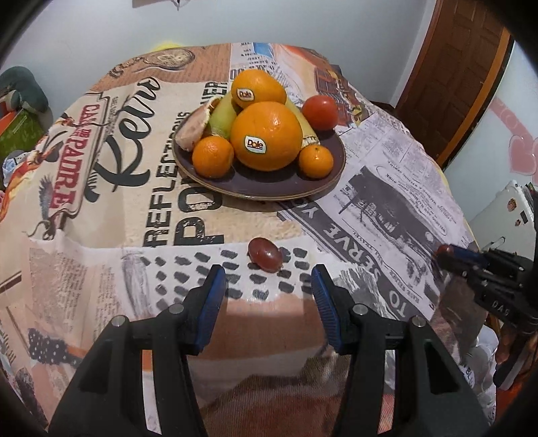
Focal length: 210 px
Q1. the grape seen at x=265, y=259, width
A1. 20 millimetres

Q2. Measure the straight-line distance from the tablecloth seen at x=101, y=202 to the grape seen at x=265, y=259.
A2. 176 millimetres

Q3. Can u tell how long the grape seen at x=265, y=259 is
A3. 29 millimetres

